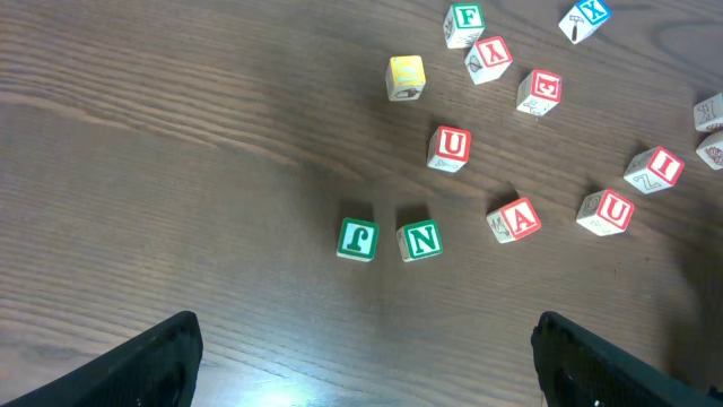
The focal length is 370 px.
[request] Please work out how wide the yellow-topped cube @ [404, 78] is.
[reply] Close to 36 mm.
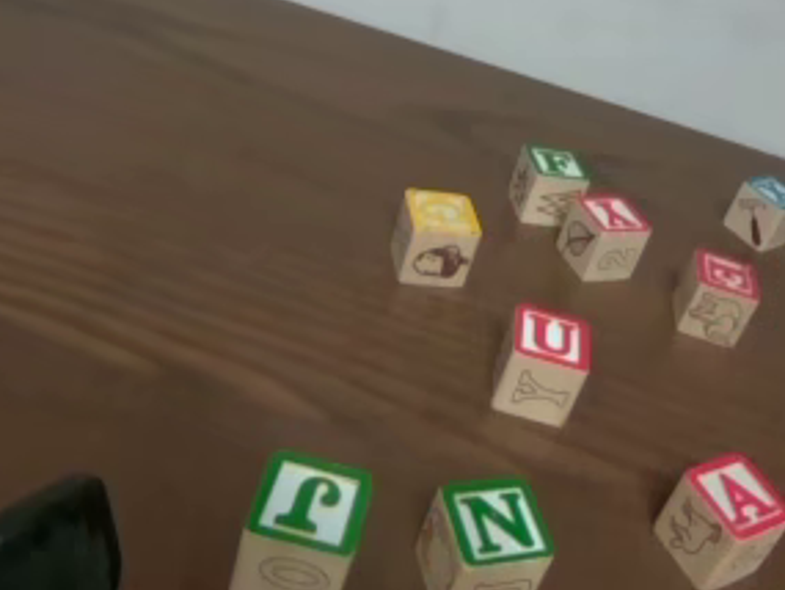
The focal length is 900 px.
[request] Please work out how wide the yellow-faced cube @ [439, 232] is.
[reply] Close to 36 mm.
